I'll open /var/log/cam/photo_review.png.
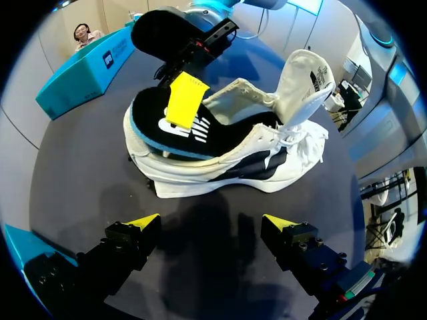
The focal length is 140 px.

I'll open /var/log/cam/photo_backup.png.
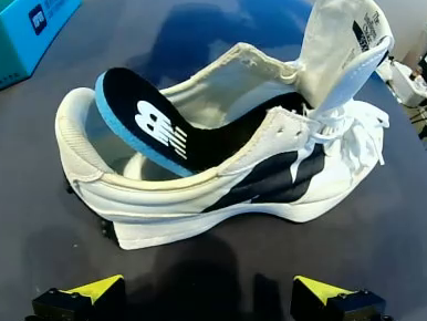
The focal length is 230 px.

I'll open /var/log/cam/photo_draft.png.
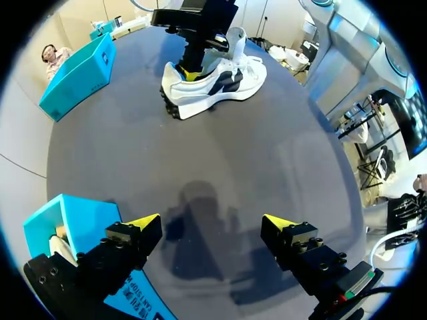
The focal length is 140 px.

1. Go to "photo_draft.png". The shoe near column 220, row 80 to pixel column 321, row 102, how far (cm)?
Roughly 68.2 centimetres in a straight line.
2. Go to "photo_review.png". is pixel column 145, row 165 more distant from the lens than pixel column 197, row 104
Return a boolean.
true
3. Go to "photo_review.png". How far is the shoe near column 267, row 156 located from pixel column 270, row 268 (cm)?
It comes to 16.1 centimetres.
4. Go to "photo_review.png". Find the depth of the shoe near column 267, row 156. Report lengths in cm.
13.4 centimetres, roughly.
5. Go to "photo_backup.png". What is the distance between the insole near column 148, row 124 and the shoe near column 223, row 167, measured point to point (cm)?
Roughly 4.2 centimetres in a straight line.
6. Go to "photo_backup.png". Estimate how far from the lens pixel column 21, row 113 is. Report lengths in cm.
Its depth is about 25.0 centimetres.
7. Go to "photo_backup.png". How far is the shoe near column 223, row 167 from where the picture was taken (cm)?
About 11.4 centimetres from the camera.
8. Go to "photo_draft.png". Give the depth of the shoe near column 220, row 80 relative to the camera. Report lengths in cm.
About 24.4 centimetres from the camera.
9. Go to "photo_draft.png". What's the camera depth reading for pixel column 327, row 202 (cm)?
It's about 25.8 centimetres away.
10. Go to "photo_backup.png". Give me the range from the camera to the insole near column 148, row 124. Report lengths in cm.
Maybe 11.0 centimetres.
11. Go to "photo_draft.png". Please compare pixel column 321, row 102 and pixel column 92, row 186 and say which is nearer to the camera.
Looks like pixel column 92, row 186.
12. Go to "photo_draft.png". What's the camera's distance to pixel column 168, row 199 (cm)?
Maybe 24.4 centimetres.
